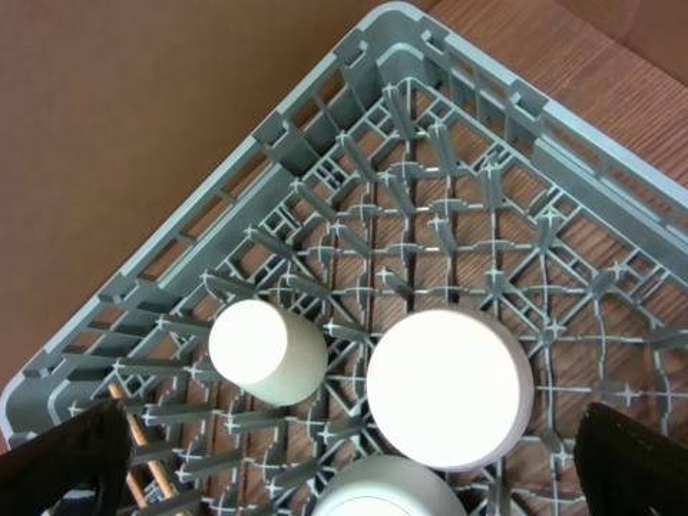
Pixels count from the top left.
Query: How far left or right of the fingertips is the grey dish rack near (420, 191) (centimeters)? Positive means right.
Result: 6.0
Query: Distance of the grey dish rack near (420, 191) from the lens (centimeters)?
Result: 41.9
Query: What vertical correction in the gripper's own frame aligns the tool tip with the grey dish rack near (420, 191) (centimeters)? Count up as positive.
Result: -5.0
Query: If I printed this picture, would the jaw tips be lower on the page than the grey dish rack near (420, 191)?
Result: yes
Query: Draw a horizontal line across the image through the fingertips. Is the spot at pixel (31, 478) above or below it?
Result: below
